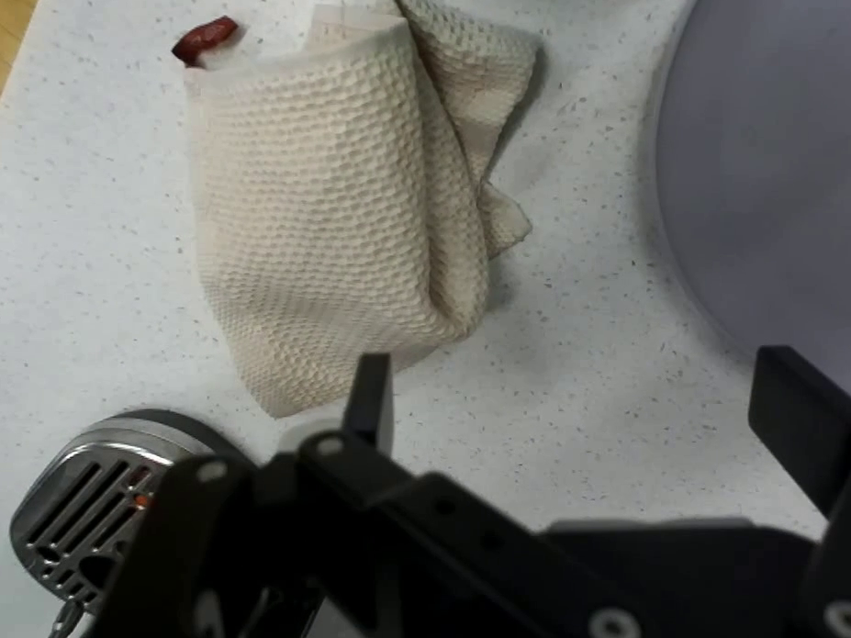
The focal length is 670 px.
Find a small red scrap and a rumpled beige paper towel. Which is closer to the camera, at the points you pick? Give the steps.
Small red scrap: at (206, 39), depth: about 28.6 cm
Rumpled beige paper towel: at (320, 208), depth: about 25.5 cm
Depths: 25.5 < 28.6
Answer: rumpled beige paper towel
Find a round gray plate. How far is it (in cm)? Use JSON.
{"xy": [844, 180], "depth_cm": 28.0}
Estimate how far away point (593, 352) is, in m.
0.346
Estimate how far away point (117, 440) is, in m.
0.388
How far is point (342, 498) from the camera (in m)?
0.100
